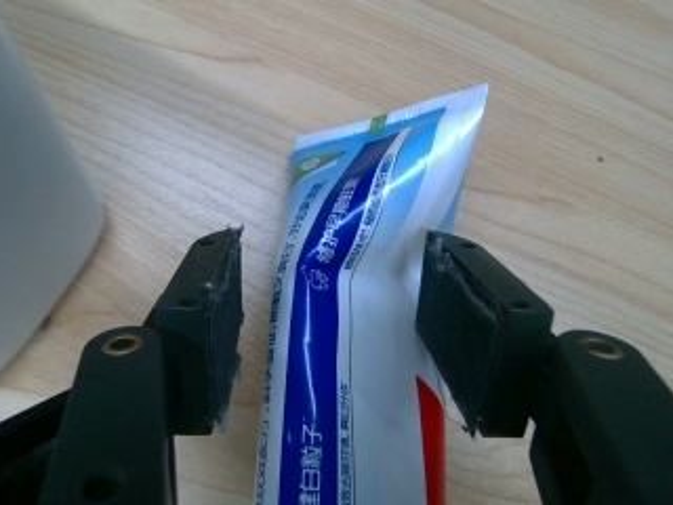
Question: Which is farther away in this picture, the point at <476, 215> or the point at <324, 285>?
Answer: point at <476, 215>

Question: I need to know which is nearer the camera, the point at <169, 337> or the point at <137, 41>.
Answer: point at <169, 337>

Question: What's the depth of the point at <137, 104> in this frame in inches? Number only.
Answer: 5.5

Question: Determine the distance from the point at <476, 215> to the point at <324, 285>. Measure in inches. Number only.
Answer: 2.8

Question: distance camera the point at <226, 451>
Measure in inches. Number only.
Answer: 4.4

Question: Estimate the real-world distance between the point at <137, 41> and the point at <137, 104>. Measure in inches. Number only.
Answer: 1.0

